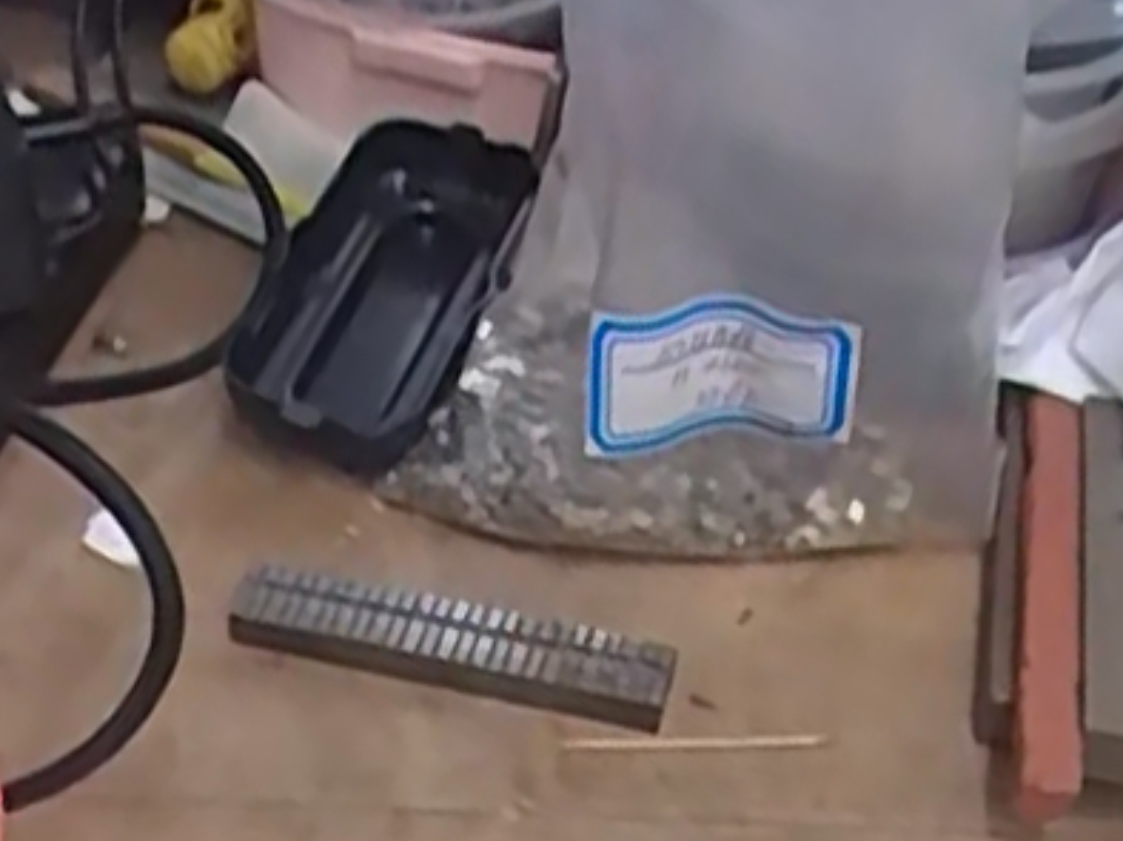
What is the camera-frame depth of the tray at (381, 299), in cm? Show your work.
Edges: (458, 125), (304, 451)
Real size parallel to the image plane ≈ 9.2 cm
Size in pixels = √((458 - 304)² + (451 - 125)²) = 361 px
Focal length ≈ 1790 px
Depth = focal length × real size / size in pixels = 1790 × 9.2 / 361 = 45.6 cm
